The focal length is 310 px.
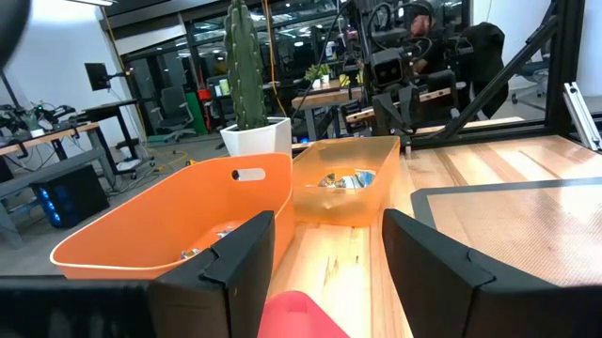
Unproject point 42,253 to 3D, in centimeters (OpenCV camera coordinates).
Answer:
(-206.4, 64.2, 238.4)

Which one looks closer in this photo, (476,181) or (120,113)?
(476,181)

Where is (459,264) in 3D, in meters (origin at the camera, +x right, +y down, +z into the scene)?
(0.034, 0.020, 0.066)

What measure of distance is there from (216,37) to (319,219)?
4.78m

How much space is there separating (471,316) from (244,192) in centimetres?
46.1

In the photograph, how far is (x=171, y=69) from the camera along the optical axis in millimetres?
4674

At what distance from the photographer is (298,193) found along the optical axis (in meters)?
0.47

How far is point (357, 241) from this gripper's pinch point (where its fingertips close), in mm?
318

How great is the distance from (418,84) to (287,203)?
0.976ft

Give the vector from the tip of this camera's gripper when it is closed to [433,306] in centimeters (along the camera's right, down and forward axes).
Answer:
(2.1, 1.4, -3.6)

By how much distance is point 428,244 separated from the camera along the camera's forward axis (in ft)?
0.25

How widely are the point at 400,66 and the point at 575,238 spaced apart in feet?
1.07

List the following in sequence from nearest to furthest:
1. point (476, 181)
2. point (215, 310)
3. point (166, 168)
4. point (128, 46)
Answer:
point (215, 310)
point (476, 181)
point (166, 168)
point (128, 46)

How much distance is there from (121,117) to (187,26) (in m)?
1.77

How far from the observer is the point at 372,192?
1.393 ft

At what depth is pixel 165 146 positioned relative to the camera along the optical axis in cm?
468.1

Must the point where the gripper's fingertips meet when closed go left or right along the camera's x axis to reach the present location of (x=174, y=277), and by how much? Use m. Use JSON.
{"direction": "left", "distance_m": 0.036}

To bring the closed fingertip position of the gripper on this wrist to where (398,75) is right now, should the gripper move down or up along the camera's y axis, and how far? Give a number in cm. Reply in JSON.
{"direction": "up", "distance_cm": 17.9}

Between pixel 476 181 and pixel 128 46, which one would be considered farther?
pixel 128 46

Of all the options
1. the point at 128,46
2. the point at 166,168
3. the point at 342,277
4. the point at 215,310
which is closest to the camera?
the point at 215,310

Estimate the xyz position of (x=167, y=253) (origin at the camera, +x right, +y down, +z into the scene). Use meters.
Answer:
(-0.190, 0.115, 0.425)

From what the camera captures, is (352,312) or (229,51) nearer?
(352,312)

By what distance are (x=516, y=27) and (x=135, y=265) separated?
11.165 ft

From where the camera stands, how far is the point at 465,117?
651 millimetres

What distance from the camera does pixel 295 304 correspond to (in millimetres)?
246

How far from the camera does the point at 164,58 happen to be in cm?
463.3

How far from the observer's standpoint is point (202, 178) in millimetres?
499
